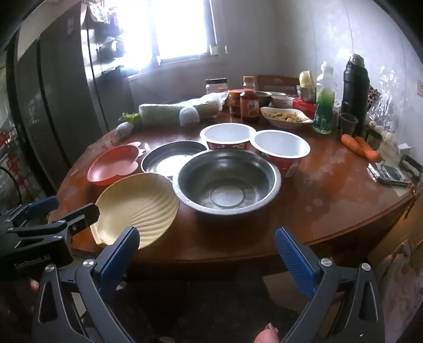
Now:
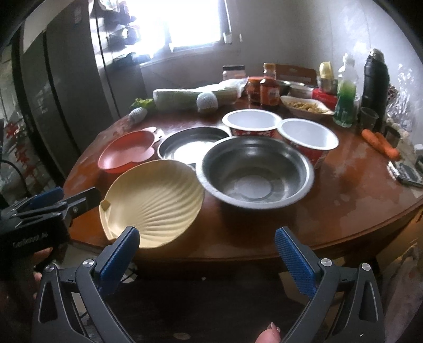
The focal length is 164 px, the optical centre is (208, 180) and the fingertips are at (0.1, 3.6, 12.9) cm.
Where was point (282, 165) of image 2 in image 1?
[253, 175]
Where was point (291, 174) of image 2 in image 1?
[262, 182]
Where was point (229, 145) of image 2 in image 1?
[204, 158]
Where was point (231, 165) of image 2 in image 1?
[206, 177]
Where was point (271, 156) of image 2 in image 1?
[243, 166]
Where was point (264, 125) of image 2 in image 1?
[238, 138]
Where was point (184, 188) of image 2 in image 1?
[163, 199]
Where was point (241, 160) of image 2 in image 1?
[215, 171]
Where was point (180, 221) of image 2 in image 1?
[159, 227]
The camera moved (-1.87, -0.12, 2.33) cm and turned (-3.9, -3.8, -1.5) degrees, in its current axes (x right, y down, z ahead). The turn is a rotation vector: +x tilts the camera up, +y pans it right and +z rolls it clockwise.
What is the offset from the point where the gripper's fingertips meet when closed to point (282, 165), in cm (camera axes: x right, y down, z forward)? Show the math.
Same point in image 1: (253, 175)
Lens distortion: too large to triangulate
Estimated depth ≈ 22.1 cm
Right of the camera ≈ 10.8 cm
Down from the camera ≈ -2.2 cm
Offset = (right, down, depth) − fingertips = (10.8, -2.2, 22.1) − (0.1, 3.6, 12.9) = (10.7, -5.8, 9.2) cm
Between the fingers? no
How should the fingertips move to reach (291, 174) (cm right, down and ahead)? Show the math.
Same point in image 1: (262, 182)
Lens distortion: too large to triangulate
Estimated depth ≈ 20.6 cm
Right of the camera ≈ 11.5 cm
Down from the camera ≈ -0.9 cm
Offset = (right, down, depth) − fingertips = (11.5, -0.9, 20.6) − (0.1, 3.6, 12.9) = (11.4, -4.5, 7.7) cm
Between the fingers? no
